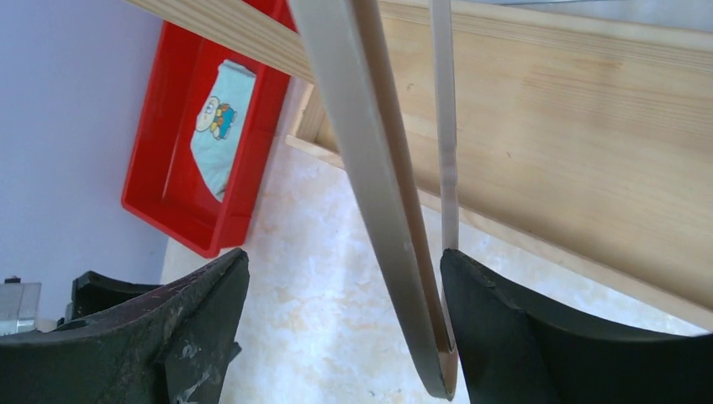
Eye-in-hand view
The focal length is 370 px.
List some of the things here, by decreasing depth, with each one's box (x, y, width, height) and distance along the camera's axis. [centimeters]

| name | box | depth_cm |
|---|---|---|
| red plastic bin | [122, 0, 172, 258] | 75.3 |
| light blue cloth | [191, 60, 64, 141] | 65.4 |
| wooden tray | [287, 0, 426, 329] | 39.0 |
| wooden frame | [130, 0, 583, 329] | 36.1 |

